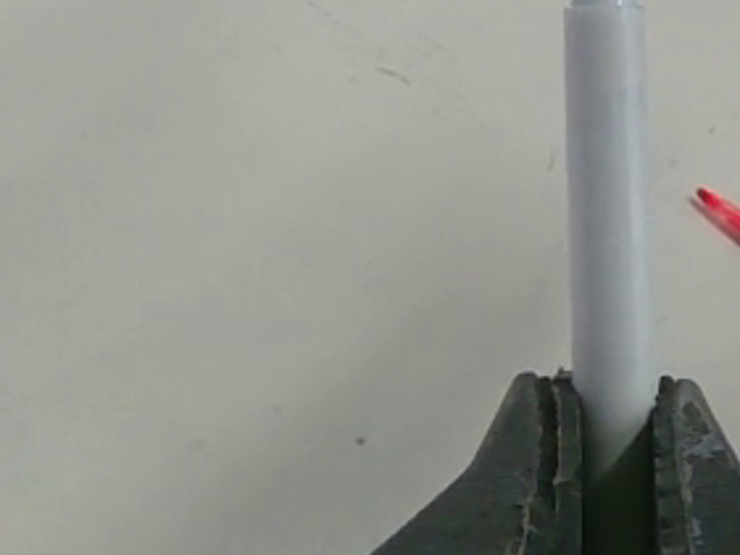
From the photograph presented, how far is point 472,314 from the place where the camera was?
1.218ft

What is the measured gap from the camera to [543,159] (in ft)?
1.42

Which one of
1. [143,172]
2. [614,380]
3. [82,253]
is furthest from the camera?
[143,172]

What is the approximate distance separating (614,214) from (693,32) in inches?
16.66

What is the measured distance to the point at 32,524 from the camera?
0.29 meters

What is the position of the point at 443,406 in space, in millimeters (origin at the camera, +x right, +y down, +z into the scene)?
(23, 38, 345)

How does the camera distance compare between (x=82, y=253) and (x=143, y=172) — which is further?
(x=143, y=172)

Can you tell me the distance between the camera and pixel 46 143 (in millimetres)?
374

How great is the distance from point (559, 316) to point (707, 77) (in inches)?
7.17

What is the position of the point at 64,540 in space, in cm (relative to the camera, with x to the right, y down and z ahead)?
(-6.9, 6.2, 29.2)

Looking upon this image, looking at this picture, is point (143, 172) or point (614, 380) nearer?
point (614, 380)

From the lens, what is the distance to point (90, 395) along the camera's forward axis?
1.050 ft

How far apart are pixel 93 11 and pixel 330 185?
0.10 meters

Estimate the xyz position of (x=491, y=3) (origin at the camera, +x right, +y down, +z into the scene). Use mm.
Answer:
(52, -117, 490)

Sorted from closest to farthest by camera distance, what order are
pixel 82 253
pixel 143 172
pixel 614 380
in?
pixel 614 380, pixel 82 253, pixel 143 172

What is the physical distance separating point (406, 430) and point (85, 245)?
0.346ft

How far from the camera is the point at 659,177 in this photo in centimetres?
44.2

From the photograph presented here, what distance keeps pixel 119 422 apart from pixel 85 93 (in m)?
0.12

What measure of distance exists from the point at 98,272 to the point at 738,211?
234 mm

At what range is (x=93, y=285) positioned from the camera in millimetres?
344

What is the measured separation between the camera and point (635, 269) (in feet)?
0.44

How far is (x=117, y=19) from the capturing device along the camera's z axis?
419mm
